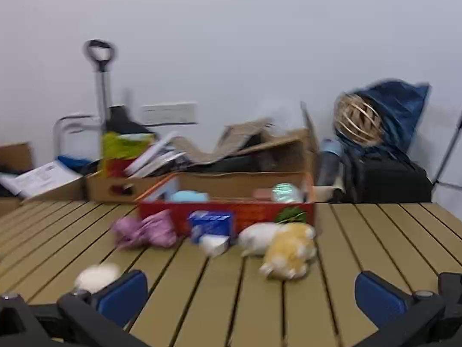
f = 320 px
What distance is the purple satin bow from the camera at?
52.6 cm

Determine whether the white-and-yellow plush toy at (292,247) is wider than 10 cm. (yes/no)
no

